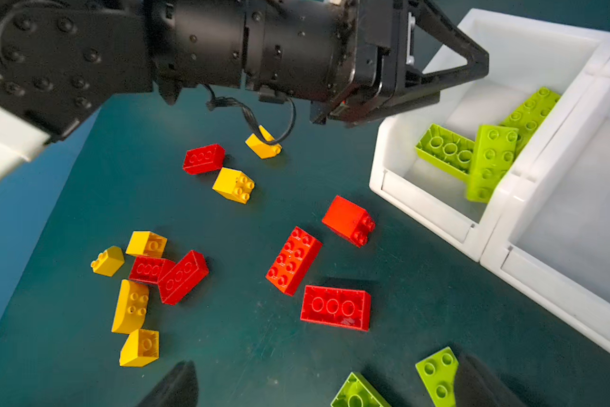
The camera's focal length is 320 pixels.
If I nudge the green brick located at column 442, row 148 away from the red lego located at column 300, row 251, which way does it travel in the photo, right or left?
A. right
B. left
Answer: A
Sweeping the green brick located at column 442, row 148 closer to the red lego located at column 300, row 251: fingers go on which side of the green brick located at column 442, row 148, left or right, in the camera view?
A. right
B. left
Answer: A
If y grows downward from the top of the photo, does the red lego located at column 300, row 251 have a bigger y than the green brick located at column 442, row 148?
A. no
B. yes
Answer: B
